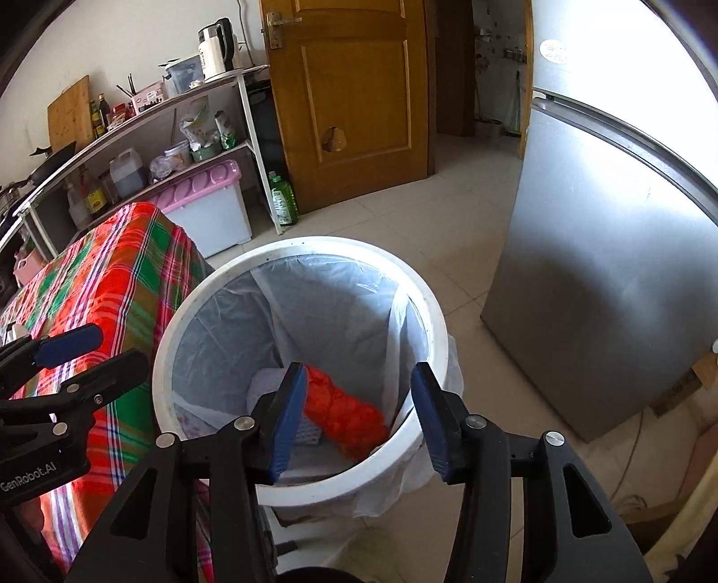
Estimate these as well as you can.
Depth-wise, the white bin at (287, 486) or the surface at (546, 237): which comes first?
the white bin at (287, 486)
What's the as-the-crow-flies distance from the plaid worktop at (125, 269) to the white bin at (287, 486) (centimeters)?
29.4 cm
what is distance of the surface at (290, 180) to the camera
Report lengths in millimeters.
1121 mm
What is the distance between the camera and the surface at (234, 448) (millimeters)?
62 mm
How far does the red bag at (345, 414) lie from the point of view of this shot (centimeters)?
27.5 cm
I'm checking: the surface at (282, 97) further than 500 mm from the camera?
yes
